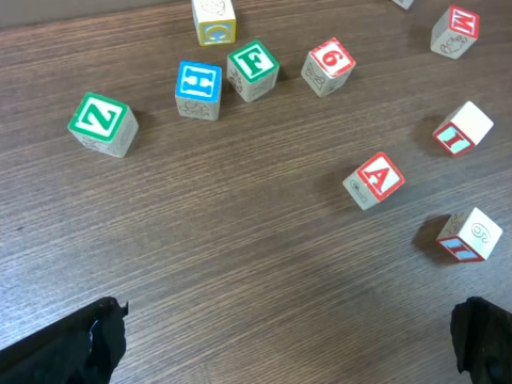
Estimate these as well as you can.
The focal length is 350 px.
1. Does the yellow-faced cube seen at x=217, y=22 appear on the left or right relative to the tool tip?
Left.
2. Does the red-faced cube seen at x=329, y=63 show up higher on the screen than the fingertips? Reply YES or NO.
YES.
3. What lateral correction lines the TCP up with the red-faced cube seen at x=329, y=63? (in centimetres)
Right: 3 cm.
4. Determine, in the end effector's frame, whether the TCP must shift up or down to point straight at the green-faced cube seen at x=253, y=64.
Up.
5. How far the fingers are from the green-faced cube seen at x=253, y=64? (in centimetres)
21 cm.
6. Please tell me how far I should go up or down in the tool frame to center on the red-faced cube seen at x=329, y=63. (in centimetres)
Up: 4 cm.
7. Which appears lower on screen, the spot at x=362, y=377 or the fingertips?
The spot at x=362, y=377.
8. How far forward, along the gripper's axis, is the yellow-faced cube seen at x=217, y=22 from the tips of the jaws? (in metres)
0.23 m.
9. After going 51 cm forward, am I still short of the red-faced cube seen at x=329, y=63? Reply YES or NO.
NO.
